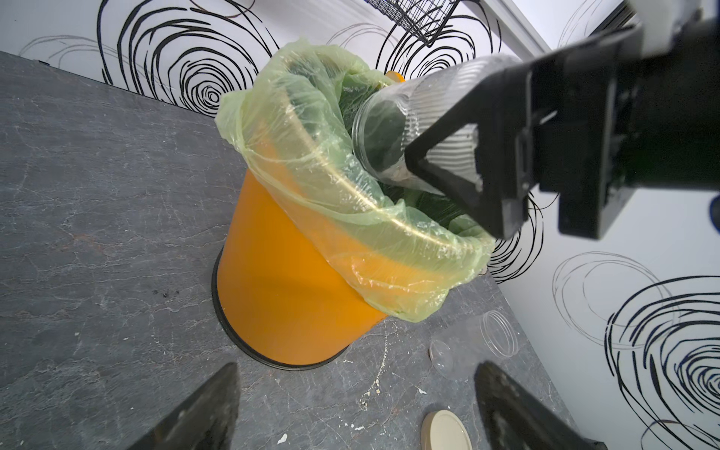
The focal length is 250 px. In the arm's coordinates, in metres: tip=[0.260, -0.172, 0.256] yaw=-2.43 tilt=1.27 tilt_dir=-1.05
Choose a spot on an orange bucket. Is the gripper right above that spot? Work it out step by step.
Orange bucket: at (291, 311)
Where the gripper would land: (225, 437)
Error right in the image ≈ 0.008 m
Error up in the image ≈ 0.079 m
Image right, in the arm's axes = (cos(yaw), sin(yaw)) = (cos(-2.43), sin(-2.43)) = (-0.757, -0.653)
Image up, in the arm's axes = (-sin(yaw), cos(yaw)) = (0.653, -0.757)
Move = error right × image right + error up × image up = 0.008 × (-0.757, -0.653) + 0.079 × (0.653, -0.757) = (0.046, -0.065) m
New position = tip + move = (0.260, -0.172) + (0.046, -0.065) = (0.306, -0.237) m
Length of the move = √(0.046² + (-0.065)²) = 0.080 m
Lined up (within 0.02 m)? 0.080 ≥ 0.02, so no
